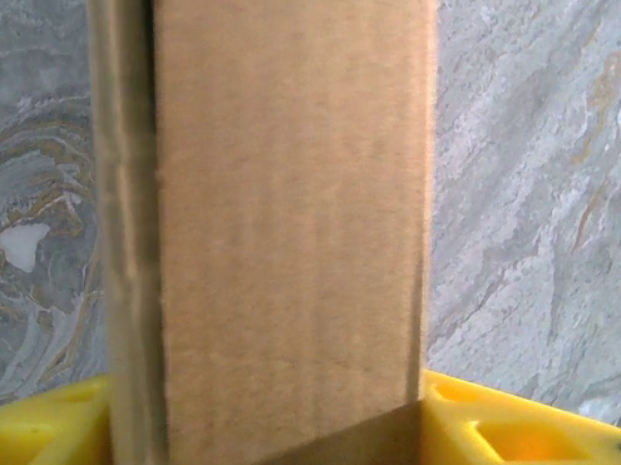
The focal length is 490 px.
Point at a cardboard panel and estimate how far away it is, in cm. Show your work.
Location: (282, 201)
Edges: (159, 213), (429, 213)
Size in pixels = 429 - 159 = 270 px
True size ≈ 3.6 cm
Distance = focal length × true size / size in pixels = 490 × 3.6 / 270 = 6.5 cm
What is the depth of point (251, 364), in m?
0.064
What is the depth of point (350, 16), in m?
0.064
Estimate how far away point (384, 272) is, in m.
0.066
